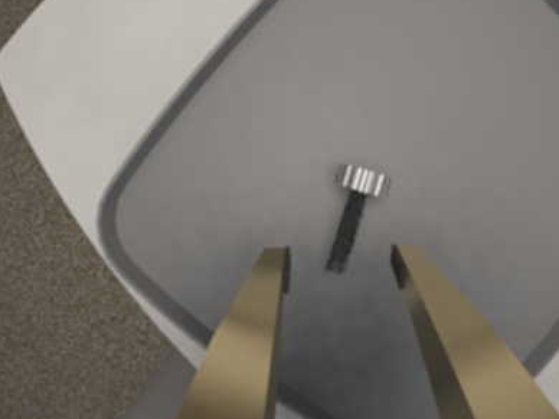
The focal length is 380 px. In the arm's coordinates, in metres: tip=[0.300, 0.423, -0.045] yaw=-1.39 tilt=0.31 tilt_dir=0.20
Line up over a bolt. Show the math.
Bolt: pixel (353, 212)
Going straight down, the gripper lands at: (334, 232)
Offset right in the picture ≈ 0.007 m
Offset up in the picture ≈ 0.012 m
Picture right, in the arm's axes = (cos(yaw), sin(yaw)) = (cos(-1.39), sin(-1.39)) = (0.180, -0.984)
Picture up, in the arm's axes = (-sin(yaw), cos(yaw)) = (0.984, 0.180)
Move = offset right * picture right + offset up * picture up = 0.007 * (0.180, -0.984) + 0.012 * (0.984, 0.180) = (0.013, -0.005) m
Goal = tip + move = (0.300, 0.423) + (0.013, -0.005) = (0.313, 0.418) m
Distance to move = sqrt(0.013^2 + (-0.005)^2) = 0.014 m
Lined up to begin with (within 0.02 m)? 0.014 < 0.02, so yes
